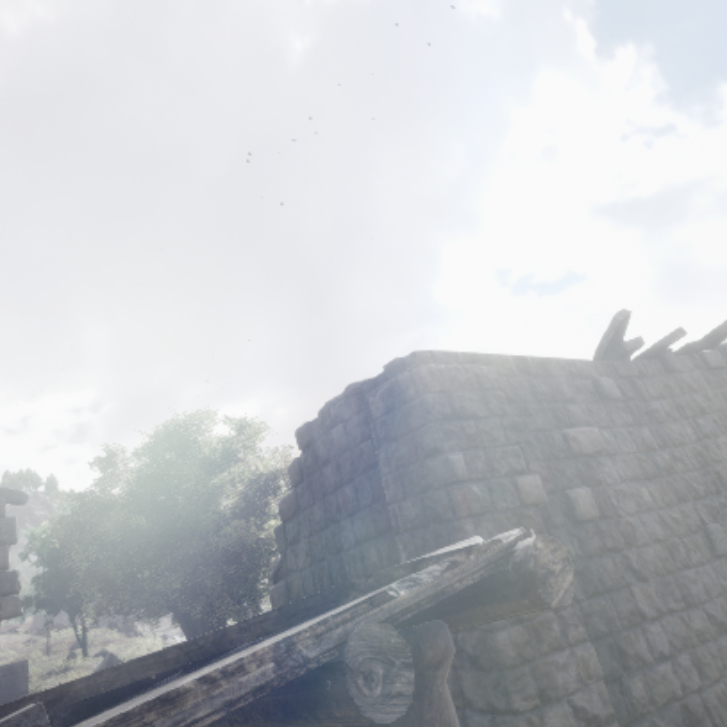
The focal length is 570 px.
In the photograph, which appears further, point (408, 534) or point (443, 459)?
point (408, 534)

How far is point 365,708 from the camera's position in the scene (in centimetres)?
197

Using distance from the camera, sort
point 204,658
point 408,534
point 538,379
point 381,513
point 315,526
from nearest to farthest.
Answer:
1. point 204,658
2. point 408,534
3. point 381,513
4. point 538,379
5. point 315,526

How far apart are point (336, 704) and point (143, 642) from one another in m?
47.1

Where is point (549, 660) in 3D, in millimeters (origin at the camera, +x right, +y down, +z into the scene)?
(1853, 2988, 6225)

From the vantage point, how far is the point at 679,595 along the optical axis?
27.0ft

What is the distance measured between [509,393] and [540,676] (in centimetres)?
345

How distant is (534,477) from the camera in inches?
282

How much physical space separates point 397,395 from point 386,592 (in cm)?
511

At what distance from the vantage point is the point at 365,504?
8.54 m

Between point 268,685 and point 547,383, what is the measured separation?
7.65m

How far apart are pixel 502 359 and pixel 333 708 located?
22.6 ft

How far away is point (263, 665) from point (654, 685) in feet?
23.1

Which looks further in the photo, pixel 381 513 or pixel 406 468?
pixel 381 513

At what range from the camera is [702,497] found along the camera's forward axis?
31.6 ft

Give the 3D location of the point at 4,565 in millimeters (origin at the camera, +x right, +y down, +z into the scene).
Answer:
(-6282, 3512, 9825)

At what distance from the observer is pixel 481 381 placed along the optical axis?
745 cm

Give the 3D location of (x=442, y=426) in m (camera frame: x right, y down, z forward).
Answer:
(0.88, 0.71, 6.79)

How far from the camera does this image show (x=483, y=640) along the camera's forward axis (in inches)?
241

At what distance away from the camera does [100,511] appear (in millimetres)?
18610

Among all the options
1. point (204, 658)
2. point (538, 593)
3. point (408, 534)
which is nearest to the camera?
point (538, 593)

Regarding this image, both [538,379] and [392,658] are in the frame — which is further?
[538,379]

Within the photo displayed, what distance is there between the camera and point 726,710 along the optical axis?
7.68m
